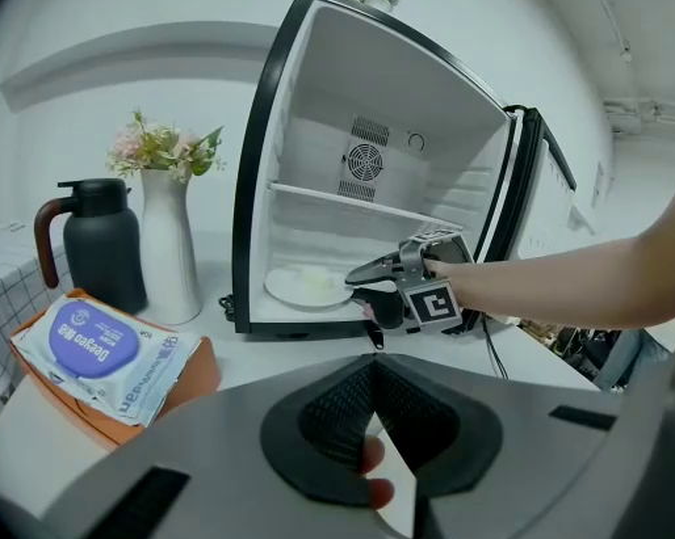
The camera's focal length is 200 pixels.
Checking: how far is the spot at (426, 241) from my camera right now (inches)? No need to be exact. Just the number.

10

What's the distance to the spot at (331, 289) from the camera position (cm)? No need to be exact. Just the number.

35

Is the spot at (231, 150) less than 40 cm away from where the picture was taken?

no

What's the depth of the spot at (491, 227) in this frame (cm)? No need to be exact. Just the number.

30

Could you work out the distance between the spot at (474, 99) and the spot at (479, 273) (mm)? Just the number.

305

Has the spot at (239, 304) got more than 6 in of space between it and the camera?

yes

